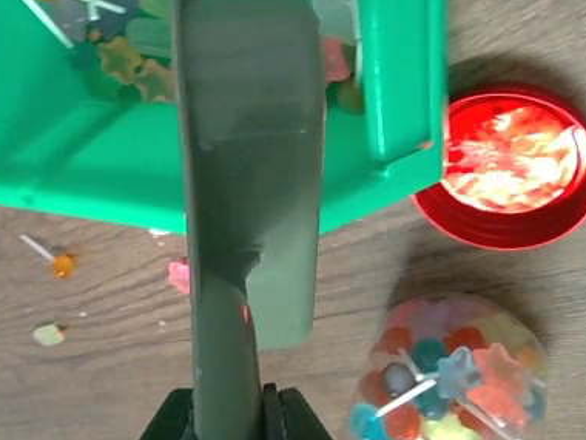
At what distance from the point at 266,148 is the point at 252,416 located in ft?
0.124

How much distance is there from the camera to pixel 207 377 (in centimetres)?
7.9

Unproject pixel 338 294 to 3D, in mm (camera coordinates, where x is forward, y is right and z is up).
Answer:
(303, 22, -36)

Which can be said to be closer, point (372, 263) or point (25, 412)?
point (372, 263)

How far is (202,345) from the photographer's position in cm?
8.2

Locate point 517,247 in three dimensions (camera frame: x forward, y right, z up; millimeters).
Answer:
(234, 83, -10)

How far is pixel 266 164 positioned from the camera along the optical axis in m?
0.092

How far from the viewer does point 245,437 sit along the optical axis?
74 millimetres

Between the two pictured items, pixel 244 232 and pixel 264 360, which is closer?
pixel 244 232

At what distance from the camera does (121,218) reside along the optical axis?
0.676 feet

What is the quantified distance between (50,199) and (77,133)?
1.75 inches

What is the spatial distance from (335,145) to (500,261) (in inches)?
3.77

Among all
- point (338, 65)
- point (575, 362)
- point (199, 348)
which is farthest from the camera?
point (575, 362)

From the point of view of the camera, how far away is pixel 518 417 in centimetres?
23.4

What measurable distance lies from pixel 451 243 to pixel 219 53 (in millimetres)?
196

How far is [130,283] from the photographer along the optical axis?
1.188 ft

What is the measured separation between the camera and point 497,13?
0.203 m

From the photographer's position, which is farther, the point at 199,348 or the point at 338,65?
the point at 338,65

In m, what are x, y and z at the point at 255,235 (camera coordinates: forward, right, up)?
(0.098, -0.006, -0.003)

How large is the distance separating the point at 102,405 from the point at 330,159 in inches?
13.93

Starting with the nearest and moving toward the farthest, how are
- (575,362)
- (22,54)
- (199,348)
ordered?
(199,348) → (22,54) → (575,362)

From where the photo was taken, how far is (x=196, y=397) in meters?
0.078

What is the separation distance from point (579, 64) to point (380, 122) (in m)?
0.071
